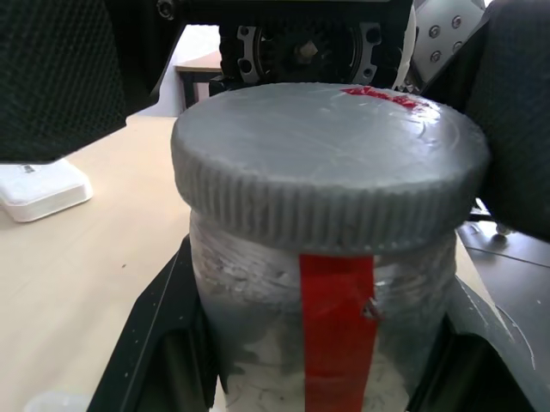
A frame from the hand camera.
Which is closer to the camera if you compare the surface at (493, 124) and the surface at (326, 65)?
the surface at (493, 124)
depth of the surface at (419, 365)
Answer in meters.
0.062 m
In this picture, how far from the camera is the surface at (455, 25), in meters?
0.163 m
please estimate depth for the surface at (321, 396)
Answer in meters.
0.061 m
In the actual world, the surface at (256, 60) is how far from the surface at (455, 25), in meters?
0.113 m
